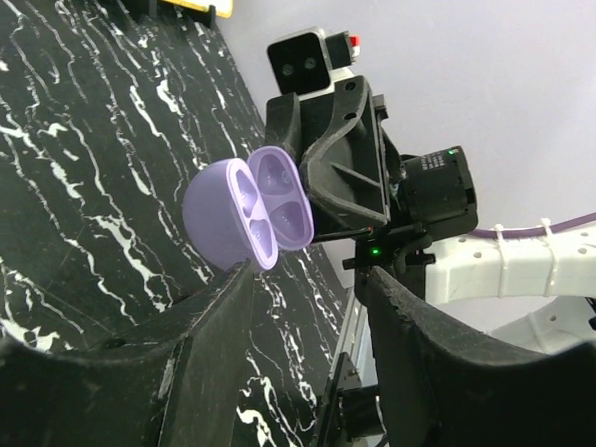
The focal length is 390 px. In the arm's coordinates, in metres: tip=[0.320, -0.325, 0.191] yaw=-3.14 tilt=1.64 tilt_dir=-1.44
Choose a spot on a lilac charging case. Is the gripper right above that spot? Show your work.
Lilac charging case: at (245, 211)
Spot straight below the gripper: (13, 376)
Offset right in the image: about -0.024 m (as if seen from straight overhead; perspective puts the point's pixel right of the landing spot)
Offset up in the image: about 0.021 m
Image right, in the arm's axes = (cos(yaw), sin(yaw)) = (cos(-3.14), sin(-3.14)) = (-1.000, -0.002)
Image up, in the arm's axes = (-sin(yaw), cos(yaw)) = (0.002, -1.000)
Move = offset right * image right + offset up * image up = -0.024 * (-1.000, -0.002) + 0.021 * (0.002, -1.000) = (0.024, -0.021) m
Target = tip + move = (0.320, -0.325) + (0.024, -0.021) = (0.344, -0.346) m
Length of the move = sqrt(0.024^2 + (-0.021)^2) = 0.032 m
Lined up (within 0.02 m)? 0.032 >= 0.02, so no
